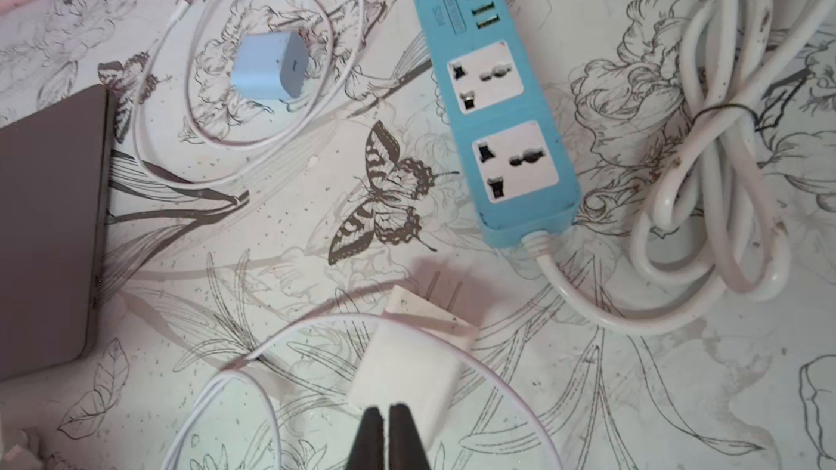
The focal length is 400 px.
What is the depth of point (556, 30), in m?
0.250
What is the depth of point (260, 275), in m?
0.261
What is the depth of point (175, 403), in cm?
25.2
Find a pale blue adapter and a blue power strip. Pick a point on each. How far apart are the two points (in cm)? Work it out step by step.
Pale blue adapter: pixel (268, 74), depth ≈ 27.4 cm
Blue power strip: pixel (519, 171), depth ≈ 20.1 cm
Gap in the image plane ≈ 16.0 cm
Depth gap = 27.4 - 20.1 = 7.3 cm
Straight-line distance = sqrt(gap in the image plane^2 + depth gap^2) = sqrt(16.0^2 + 7.3^2) = 17.6 cm
